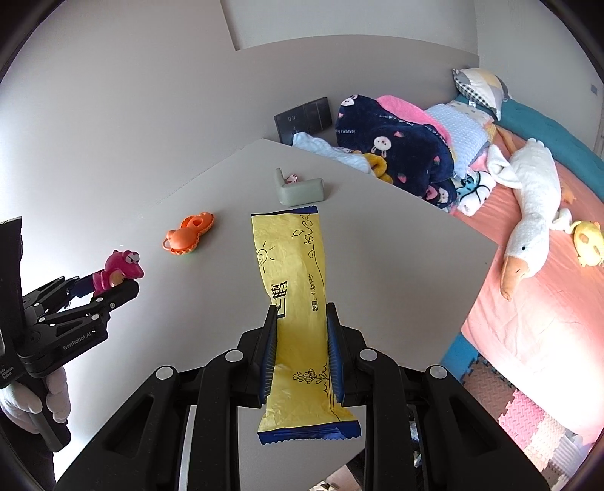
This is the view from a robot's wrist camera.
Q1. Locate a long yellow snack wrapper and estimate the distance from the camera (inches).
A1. (292, 264), 5.1 inches

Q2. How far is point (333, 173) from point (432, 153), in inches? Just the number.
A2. 9.3

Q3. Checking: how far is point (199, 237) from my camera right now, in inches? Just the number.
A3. 11.2

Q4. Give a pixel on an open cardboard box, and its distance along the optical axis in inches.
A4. Not found

